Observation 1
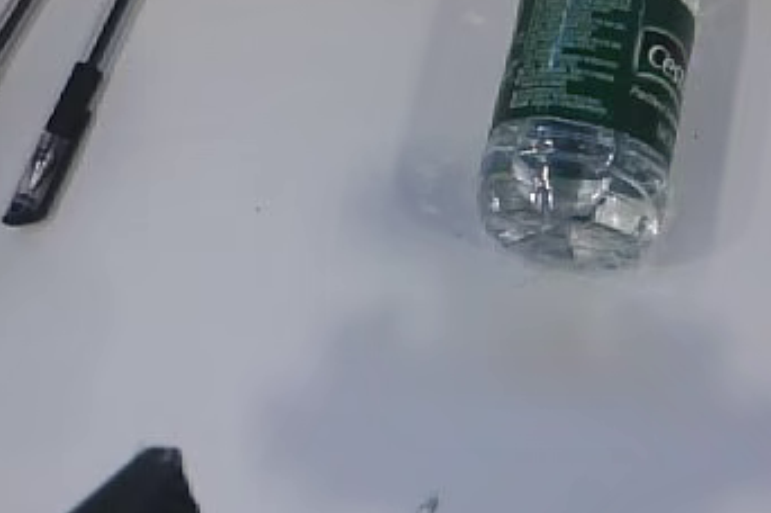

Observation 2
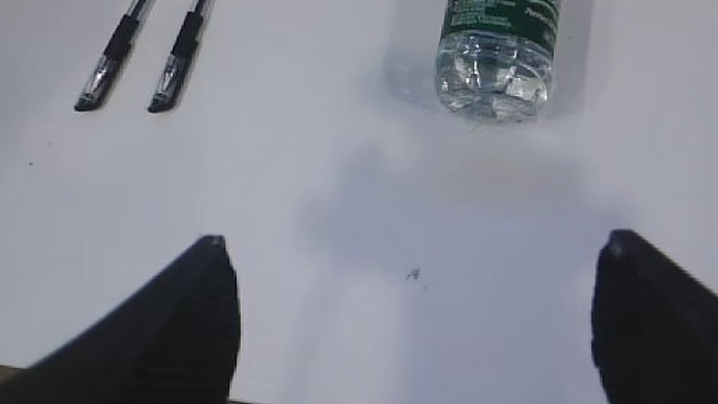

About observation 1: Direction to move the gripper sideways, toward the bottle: right.
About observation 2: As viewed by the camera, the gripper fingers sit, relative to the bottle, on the left.
